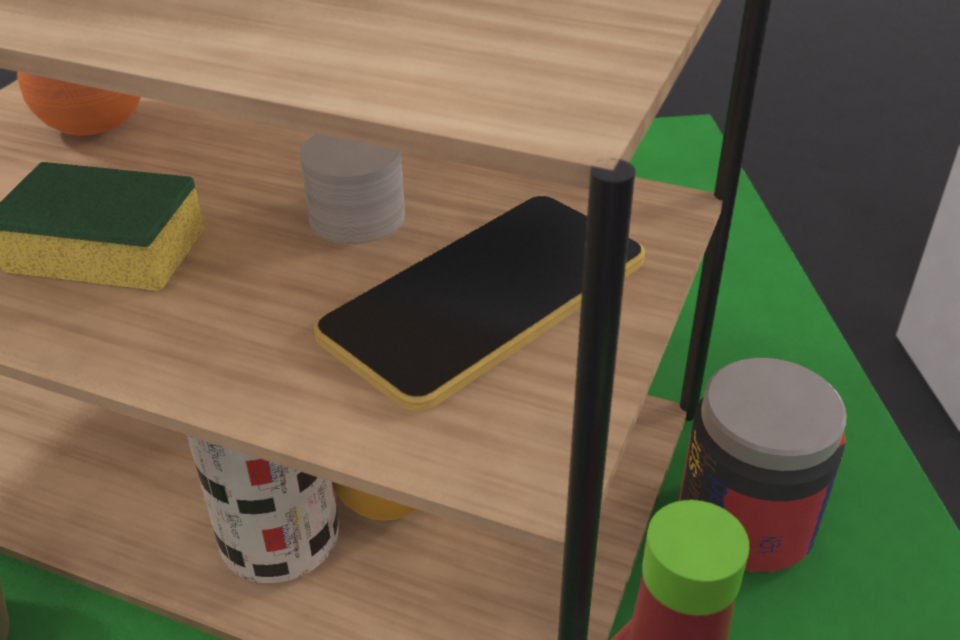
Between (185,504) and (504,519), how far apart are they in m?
0.286

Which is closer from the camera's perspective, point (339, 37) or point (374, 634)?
point (339, 37)

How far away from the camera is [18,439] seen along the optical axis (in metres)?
0.645

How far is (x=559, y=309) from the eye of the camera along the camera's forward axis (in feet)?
1.545

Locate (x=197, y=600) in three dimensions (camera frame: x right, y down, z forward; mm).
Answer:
(-154, 152, 551)

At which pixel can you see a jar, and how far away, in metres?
[767, 455], 0.510 metres

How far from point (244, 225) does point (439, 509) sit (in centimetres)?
22.0

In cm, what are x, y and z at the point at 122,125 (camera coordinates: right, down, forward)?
(-22.0, -12.0, 62.5)

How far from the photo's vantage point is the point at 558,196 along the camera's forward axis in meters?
0.559

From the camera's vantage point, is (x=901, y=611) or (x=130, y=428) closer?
(x=901, y=611)

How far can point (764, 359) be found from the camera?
56.0 centimetres

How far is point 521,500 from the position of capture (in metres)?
0.394

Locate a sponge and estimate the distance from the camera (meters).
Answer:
[99,225], 0.482 meters

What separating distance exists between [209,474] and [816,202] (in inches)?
75.96

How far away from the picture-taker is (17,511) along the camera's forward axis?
600 millimetres

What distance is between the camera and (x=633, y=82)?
0.311 meters

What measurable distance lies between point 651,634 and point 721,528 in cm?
4.2

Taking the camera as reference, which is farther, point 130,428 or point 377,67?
point 130,428

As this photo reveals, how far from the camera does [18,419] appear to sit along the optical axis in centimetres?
65.8
